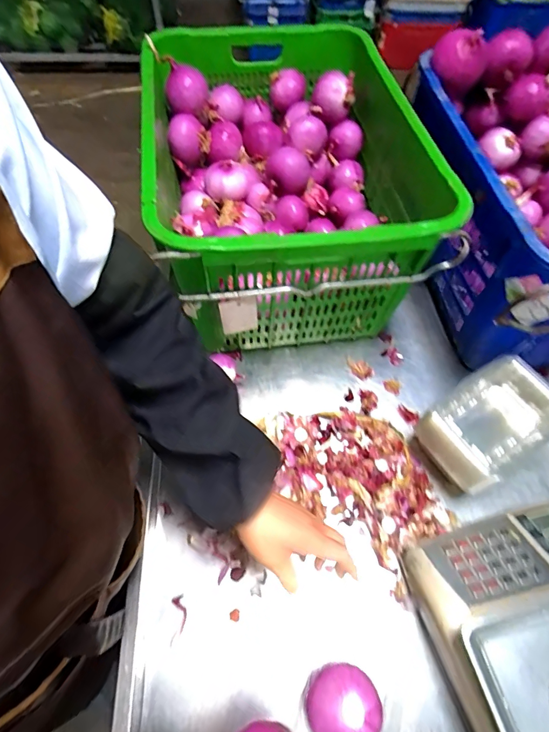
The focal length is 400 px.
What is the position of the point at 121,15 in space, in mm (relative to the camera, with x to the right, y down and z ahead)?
(-776, -1779, 2007)

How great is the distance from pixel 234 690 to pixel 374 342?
563mm

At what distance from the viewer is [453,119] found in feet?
1.997

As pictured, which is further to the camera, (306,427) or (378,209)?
(378,209)

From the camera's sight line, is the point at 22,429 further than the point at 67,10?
No

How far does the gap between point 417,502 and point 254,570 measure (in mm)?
257

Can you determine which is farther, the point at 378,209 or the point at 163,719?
the point at 378,209

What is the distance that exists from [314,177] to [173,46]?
340mm

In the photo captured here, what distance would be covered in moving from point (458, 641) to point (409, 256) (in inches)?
18.62

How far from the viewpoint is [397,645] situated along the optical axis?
51.3 centimetres

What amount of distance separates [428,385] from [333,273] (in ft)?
0.916

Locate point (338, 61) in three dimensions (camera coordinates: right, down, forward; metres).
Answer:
(0.120, -0.565, 0.733)

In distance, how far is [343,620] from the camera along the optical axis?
0.531 meters

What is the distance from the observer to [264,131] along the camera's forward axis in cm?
74.7

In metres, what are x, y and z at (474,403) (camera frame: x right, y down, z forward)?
(0.305, 0.057, 0.603)

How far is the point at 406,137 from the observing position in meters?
0.612

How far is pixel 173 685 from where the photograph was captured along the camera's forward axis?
473 millimetres

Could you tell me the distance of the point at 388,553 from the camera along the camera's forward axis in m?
0.561

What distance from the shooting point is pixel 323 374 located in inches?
27.82

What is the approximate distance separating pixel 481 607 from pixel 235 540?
0.317 metres

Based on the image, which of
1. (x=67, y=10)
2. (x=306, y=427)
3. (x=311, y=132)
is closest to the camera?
(x=306, y=427)

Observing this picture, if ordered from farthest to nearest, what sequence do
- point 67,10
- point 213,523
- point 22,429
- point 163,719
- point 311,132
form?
point 67,10
point 311,132
point 163,719
point 213,523
point 22,429

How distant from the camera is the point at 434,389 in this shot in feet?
2.267
